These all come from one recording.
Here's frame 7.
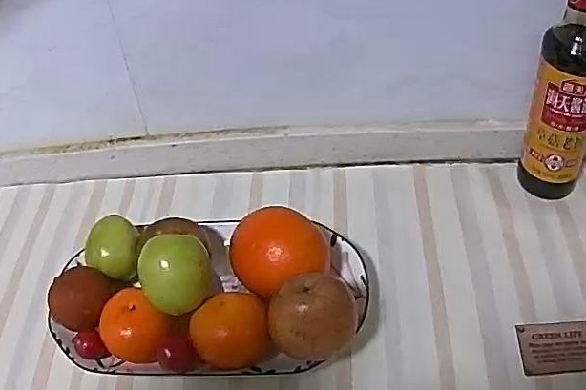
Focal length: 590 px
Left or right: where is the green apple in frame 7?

left

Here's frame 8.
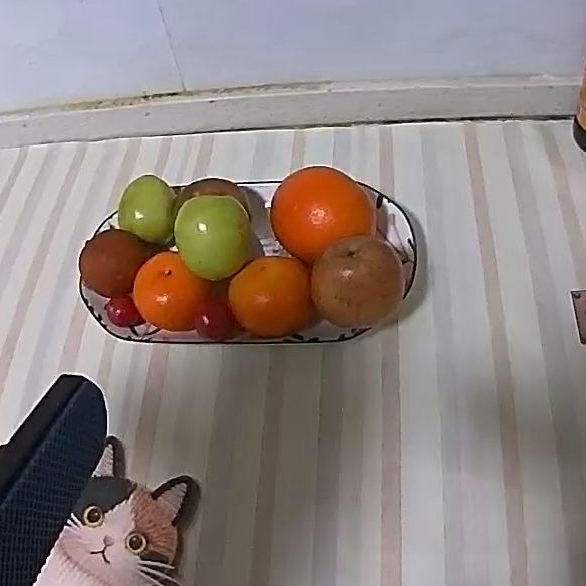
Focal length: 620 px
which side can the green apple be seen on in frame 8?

left

